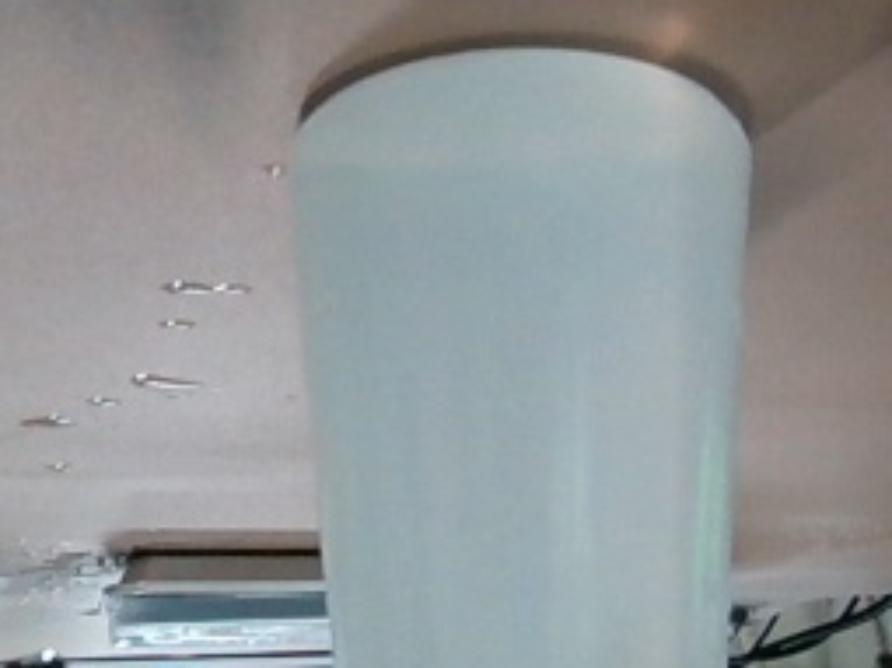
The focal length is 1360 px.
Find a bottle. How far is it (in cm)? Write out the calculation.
Position in the image: (526, 522)
Opposite edges: (323, 529), (729, 529)
Apparent size = 729 − 323 = 406 px
True size ≈ 5.6 cm
Distance = focal length × true size / apparent size = 1360 × 5.6 / 406 = 18.8 cm
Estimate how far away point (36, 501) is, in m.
0.545
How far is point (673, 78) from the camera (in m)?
0.189
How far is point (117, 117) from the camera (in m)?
0.200
